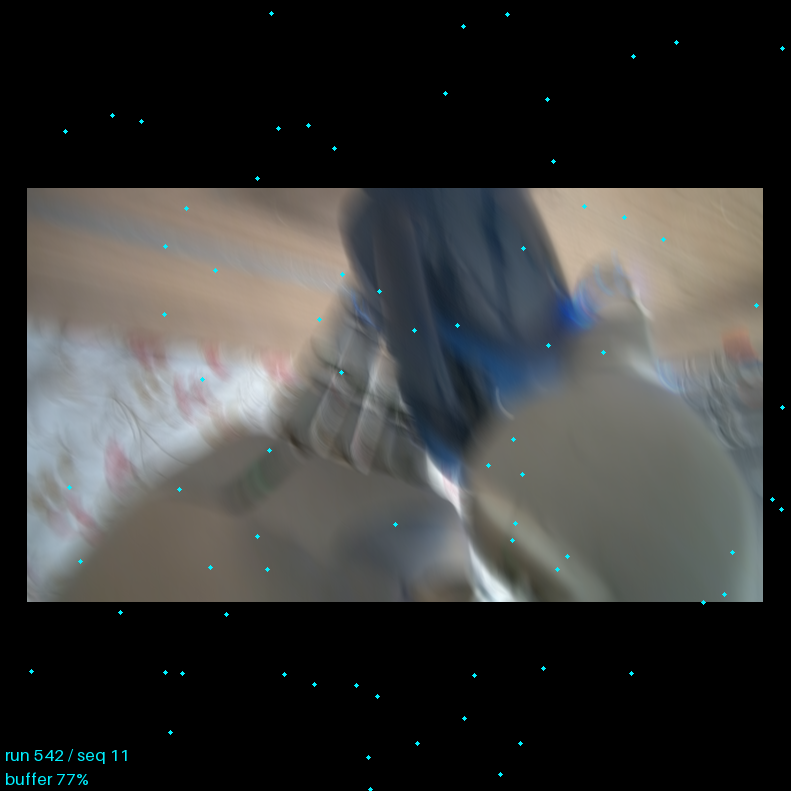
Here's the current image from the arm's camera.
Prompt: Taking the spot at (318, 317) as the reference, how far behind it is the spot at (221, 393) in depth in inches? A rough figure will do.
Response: Roughly 4 inches farther from the camera.

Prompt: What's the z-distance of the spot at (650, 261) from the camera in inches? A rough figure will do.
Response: Its depth is about 10 inches.

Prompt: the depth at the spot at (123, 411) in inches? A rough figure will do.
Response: Estimated at 16 inches.

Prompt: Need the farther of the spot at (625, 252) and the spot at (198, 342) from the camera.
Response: The spot at (198, 342) is further.

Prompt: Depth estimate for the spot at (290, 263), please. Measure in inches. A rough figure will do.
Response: I'd estimate 11 inches.

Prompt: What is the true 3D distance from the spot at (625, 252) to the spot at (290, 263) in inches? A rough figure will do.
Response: The distance is about 13 inches.

